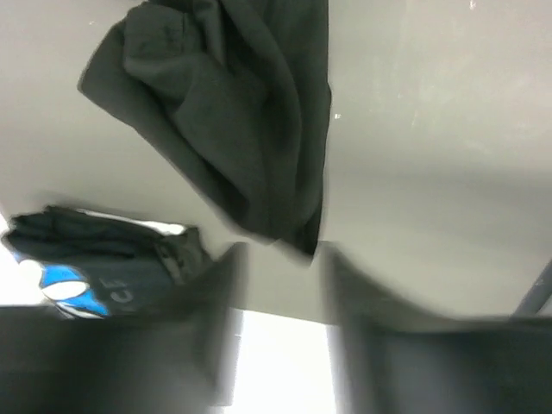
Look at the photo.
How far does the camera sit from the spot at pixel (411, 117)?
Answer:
That's 279 millimetres.
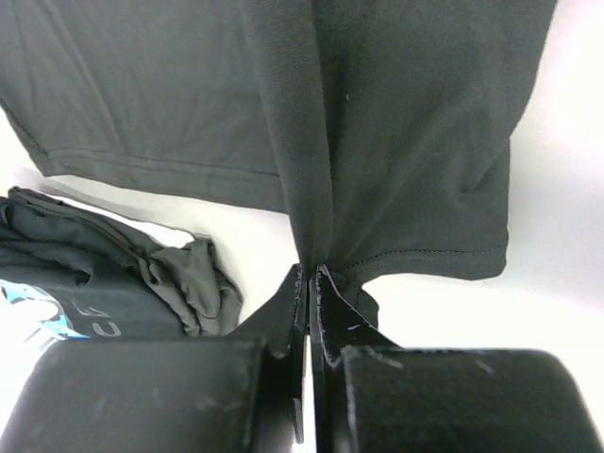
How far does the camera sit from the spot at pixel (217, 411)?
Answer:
That's 30 millimetres.
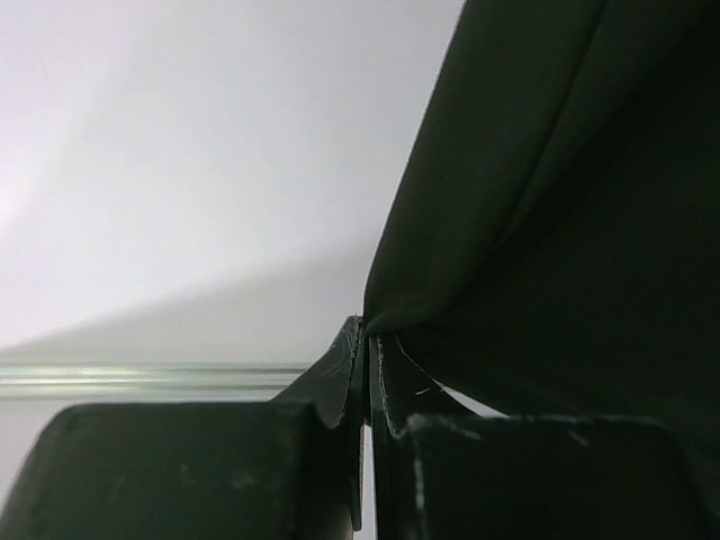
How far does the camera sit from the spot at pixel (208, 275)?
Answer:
That's 475 millimetres.
